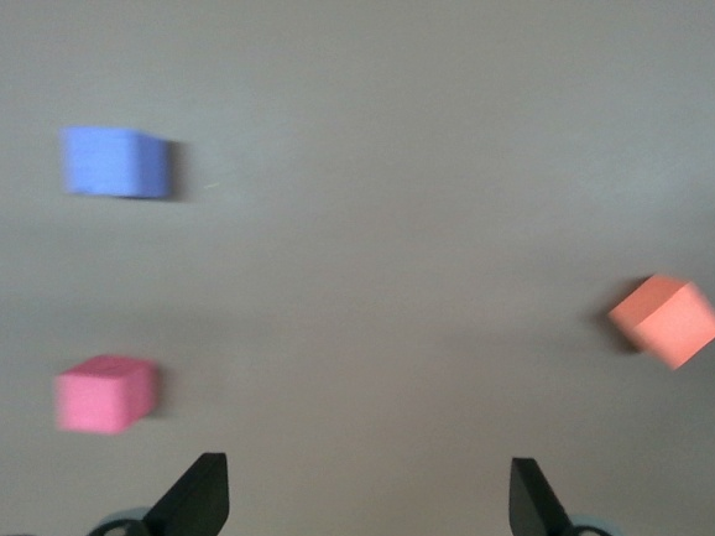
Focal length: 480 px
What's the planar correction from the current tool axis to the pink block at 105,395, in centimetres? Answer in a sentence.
To center the pink block at 105,395 on the tool axis, the gripper moves 28.3 centimeters left and 5.7 centimeters down.
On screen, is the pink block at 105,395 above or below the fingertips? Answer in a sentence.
In the photo, the pink block at 105,395 is above the fingertips.
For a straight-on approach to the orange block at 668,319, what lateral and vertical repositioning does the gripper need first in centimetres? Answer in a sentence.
Move the gripper 26.8 centimeters right and 2.0 centimeters up.
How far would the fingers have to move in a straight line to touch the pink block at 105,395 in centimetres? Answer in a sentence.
The gap is 41.9 centimeters.
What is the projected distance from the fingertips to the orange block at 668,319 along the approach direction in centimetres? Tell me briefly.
About 29.6 centimeters, forward only.
